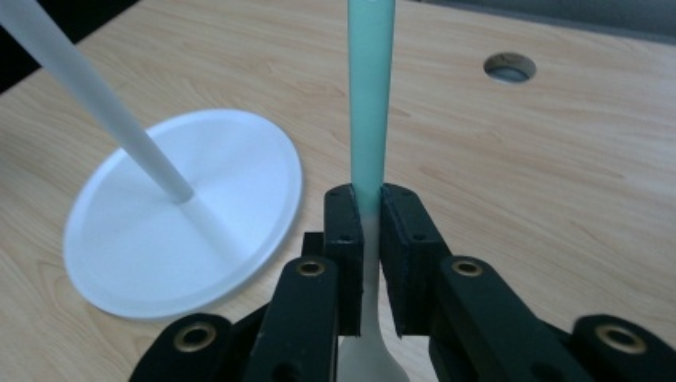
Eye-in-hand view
Query: Straight-line distance, the spot at pixel <608, 287> to the spoon at <370, 120>?
Options: 0.105 m | 0.230 m
Result: 0.230 m
Query: Next: the spot at pixel <410, 159> or the spoon at <370, 120>, which is closer to the camera?
Options: the spot at pixel <410, 159> | the spoon at <370, 120>
Result: the spoon at <370, 120>
Query: What is the distance between the camera and the spot at pixel <96, 191>?
Options: 2.295 m | 0.609 m | 1.182 m | 0.314 m
Result: 0.314 m
Query: Find the distance between the spot at pixel <96, 202> and the camera.
Options: 0.306 m | 0.503 m
Result: 0.306 m
